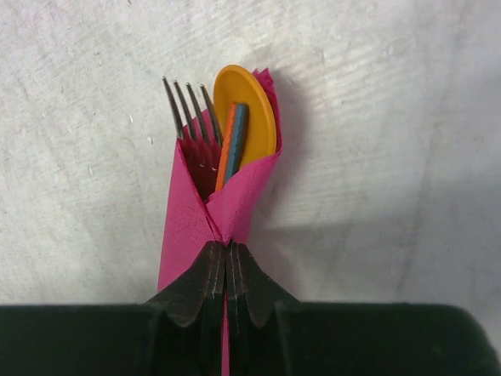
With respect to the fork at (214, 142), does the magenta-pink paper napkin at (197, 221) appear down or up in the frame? Down.
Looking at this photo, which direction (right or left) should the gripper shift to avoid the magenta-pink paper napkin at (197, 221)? Right.
